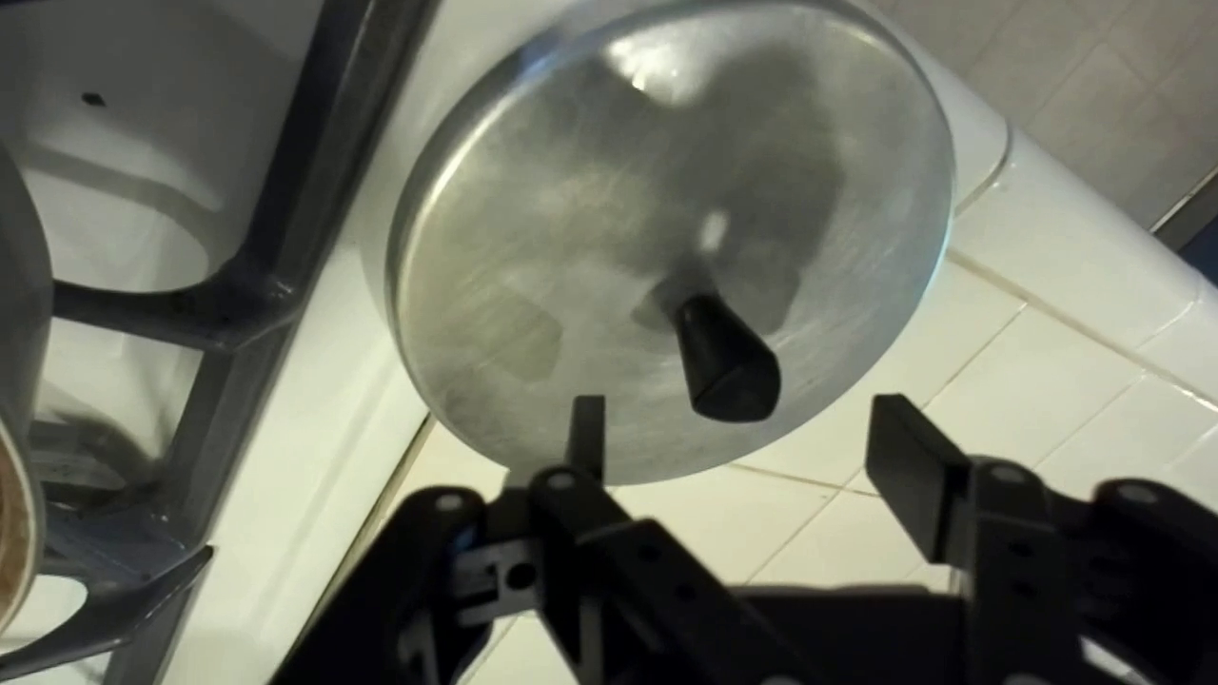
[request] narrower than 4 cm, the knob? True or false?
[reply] true
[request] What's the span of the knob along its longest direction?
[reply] approx. 3 cm
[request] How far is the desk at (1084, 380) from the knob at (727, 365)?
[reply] approx. 25 cm
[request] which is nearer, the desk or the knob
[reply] the knob
